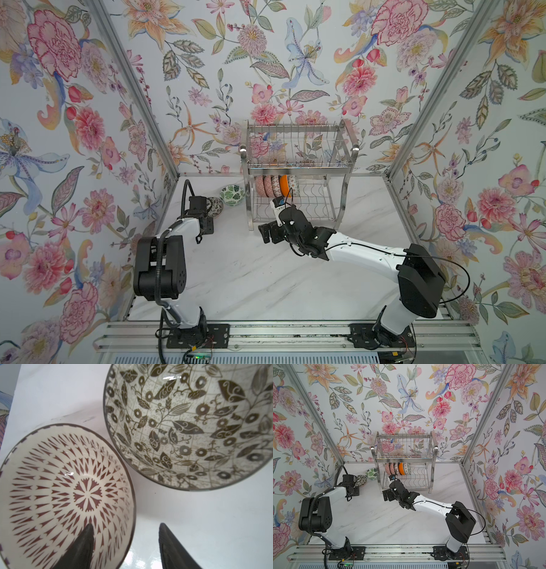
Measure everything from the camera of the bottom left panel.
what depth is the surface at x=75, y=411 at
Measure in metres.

0.144 metres

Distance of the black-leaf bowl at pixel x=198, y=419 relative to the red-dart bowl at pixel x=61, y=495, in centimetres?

15.9 centimetres

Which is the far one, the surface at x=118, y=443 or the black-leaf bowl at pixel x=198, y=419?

The black-leaf bowl at pixel x=198, y=419

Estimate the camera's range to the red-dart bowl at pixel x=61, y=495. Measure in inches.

4.9 inches

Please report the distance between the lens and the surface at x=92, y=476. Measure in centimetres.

12.6 centimetres

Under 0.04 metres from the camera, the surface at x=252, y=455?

No

